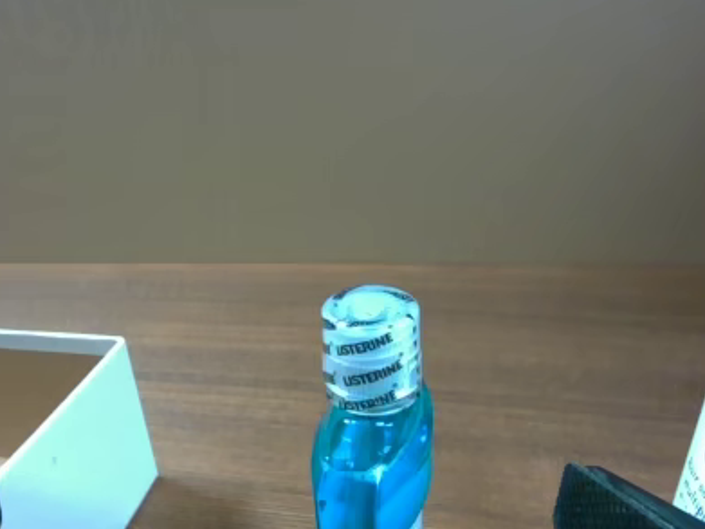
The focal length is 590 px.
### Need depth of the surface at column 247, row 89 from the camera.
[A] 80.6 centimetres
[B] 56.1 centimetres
[B]

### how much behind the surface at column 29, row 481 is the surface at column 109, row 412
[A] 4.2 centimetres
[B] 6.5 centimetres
[B]

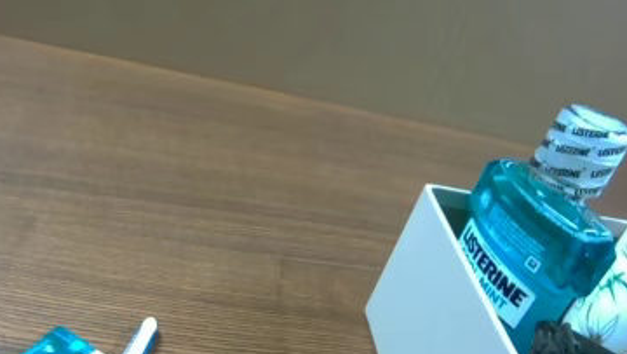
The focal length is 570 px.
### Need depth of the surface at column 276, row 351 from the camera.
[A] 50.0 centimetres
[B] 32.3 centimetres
[B]

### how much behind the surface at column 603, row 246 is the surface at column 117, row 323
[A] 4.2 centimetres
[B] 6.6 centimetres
[A]

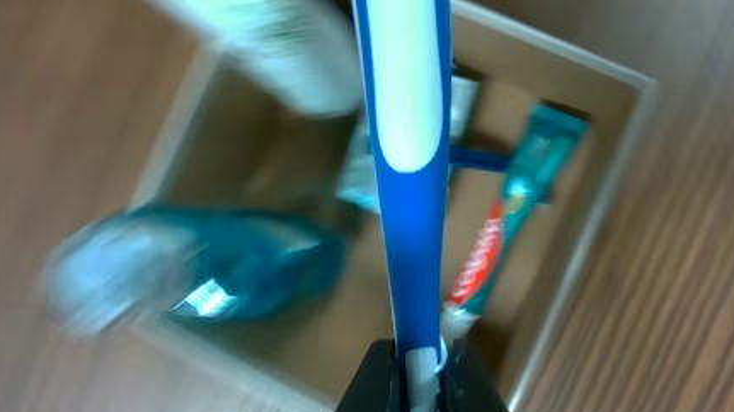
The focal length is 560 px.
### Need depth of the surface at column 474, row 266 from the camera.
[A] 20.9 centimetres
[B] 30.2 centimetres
[B]

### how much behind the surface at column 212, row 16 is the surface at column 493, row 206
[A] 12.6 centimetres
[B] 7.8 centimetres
[A]

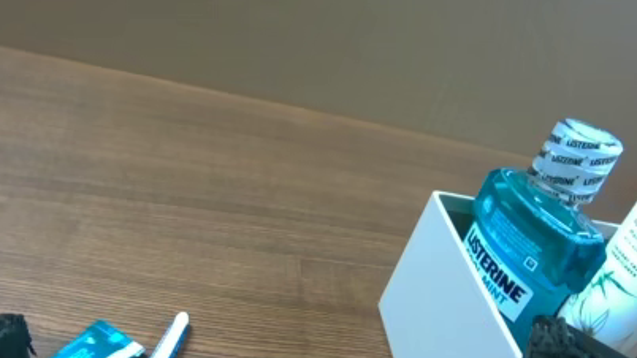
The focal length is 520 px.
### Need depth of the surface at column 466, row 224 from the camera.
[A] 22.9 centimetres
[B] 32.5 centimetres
[B]

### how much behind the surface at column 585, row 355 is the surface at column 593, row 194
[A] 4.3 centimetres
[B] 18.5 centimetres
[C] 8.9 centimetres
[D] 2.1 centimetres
[B]

